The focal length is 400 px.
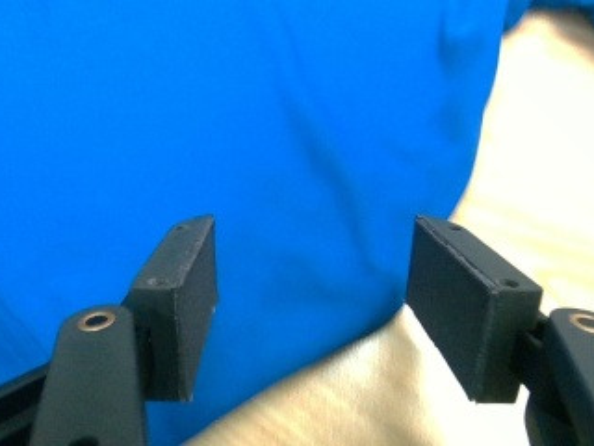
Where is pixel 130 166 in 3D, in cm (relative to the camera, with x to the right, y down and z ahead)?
(-6.4, -2.2, 15.3)

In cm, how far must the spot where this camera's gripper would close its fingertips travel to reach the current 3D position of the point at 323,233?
2.1

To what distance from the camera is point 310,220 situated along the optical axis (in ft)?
0.446

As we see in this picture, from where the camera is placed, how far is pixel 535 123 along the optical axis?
0.156m

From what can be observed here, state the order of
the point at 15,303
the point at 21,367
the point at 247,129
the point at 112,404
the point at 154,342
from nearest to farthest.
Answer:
the point at 112,404, the point at 154,342, the point at 21,367, the point at 15,303, the point at 247,129

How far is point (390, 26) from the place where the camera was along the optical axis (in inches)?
7.25

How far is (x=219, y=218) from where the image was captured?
0.435 feet

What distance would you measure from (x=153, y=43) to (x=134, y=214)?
93 millimetres

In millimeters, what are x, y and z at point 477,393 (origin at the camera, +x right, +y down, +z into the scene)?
(31, 29, 71)

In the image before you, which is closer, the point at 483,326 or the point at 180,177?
the point at 483,326

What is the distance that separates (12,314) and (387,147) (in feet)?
0.447

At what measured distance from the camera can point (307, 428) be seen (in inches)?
4.13

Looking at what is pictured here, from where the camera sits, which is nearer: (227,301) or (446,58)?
(227,301)

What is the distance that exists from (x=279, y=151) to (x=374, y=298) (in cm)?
6.9

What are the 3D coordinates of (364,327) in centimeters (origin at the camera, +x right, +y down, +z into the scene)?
(1.9, 3.0, 11.7)

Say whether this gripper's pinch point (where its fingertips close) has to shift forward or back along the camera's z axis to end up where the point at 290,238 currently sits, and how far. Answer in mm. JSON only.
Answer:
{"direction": "forward", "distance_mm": 20}

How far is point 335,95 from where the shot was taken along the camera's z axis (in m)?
0.164

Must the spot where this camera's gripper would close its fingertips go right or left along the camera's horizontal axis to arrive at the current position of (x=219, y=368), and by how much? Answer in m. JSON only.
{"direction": "left", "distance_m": 0.022}

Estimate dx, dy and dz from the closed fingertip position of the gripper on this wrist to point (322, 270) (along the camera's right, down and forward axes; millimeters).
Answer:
(4, 8, 13)

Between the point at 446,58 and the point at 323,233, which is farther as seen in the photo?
the point at 446,58

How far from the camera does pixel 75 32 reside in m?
0.191

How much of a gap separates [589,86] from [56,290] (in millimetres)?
208

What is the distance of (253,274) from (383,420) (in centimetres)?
5.3

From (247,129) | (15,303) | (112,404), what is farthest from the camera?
(247,129)

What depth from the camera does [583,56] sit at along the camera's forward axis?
173 millimetres

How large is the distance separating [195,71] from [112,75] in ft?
0.125

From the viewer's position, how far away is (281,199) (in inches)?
5.56
